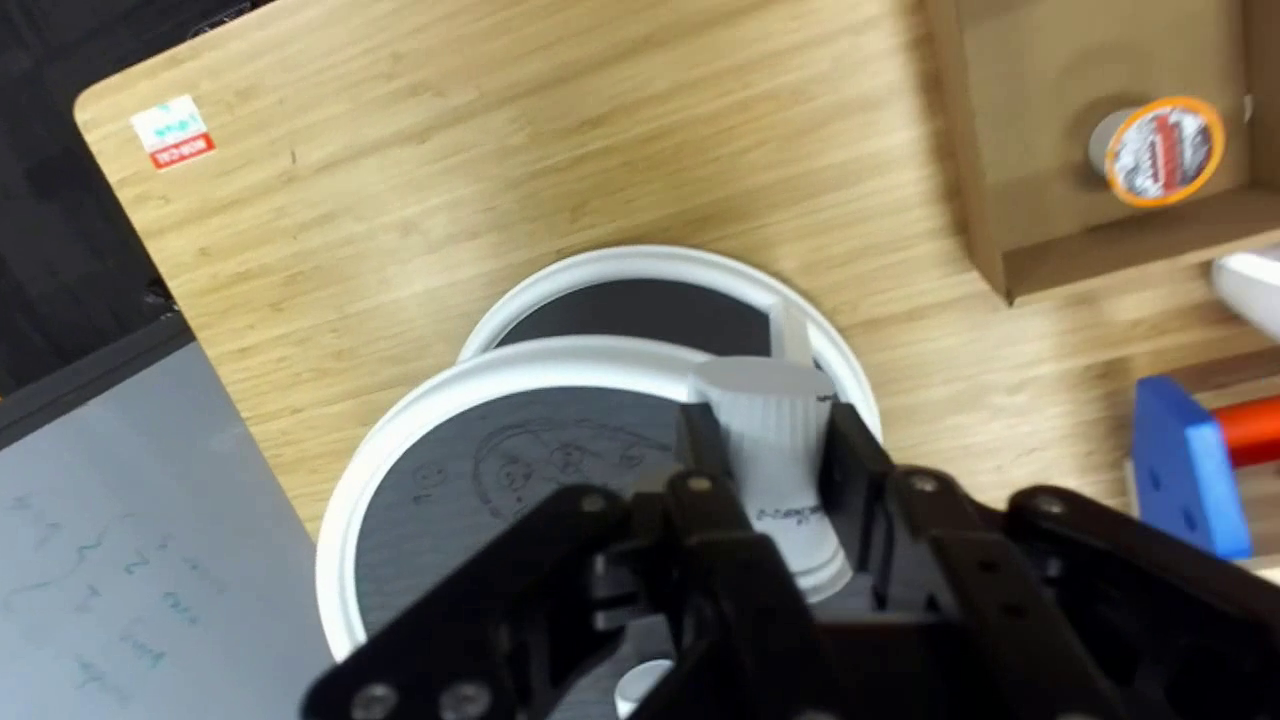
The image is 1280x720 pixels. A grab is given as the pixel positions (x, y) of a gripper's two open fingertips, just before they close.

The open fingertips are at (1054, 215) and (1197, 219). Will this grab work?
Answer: No

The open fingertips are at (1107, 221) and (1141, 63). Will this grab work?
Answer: No

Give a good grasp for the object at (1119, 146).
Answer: [[1048, 172], [1235, 114]]

